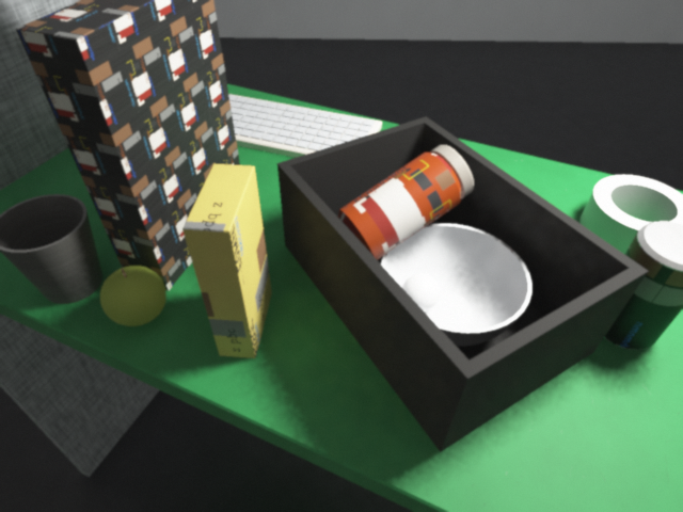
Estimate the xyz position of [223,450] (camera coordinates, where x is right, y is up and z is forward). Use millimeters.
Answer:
(-265, -437, 1080)

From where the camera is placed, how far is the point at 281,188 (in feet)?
1.733

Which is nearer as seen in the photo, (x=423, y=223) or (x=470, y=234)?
(x=423, y=223)

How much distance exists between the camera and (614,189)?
60.9cm

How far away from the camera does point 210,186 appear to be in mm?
398

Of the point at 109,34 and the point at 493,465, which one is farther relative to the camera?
the point at 493,465

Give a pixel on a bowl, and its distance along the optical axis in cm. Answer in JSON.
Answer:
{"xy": [465, 280], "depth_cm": 53.7}

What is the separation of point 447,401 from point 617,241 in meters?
0.347

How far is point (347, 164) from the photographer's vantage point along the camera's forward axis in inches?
21.70

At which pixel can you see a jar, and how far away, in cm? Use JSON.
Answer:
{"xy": [408, 200], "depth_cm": 45.7}

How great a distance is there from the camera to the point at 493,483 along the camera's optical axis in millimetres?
396

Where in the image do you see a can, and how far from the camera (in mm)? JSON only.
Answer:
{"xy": [654, 289], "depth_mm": 431}

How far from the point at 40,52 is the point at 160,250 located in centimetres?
20.7

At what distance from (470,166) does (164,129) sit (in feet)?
1.054

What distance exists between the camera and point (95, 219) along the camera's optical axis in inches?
24.64

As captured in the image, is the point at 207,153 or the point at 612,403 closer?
the point at 612,403

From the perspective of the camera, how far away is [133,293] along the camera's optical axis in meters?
0.469

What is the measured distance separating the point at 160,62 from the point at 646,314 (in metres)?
0.504

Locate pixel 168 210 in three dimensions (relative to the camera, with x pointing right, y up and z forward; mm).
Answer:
(-181, 47, 501)

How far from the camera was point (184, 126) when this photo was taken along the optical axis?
0.492 meters
